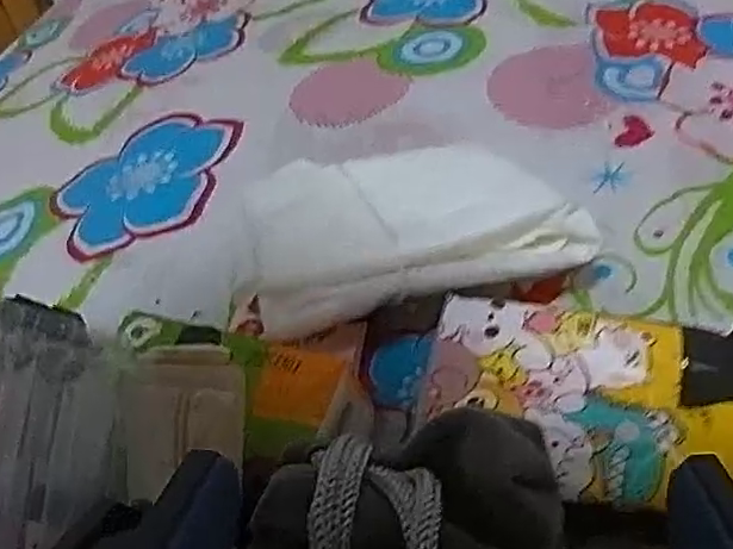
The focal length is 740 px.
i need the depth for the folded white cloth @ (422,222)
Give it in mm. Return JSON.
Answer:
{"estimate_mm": 189}
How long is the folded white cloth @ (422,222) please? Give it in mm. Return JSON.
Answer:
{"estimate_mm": 87}
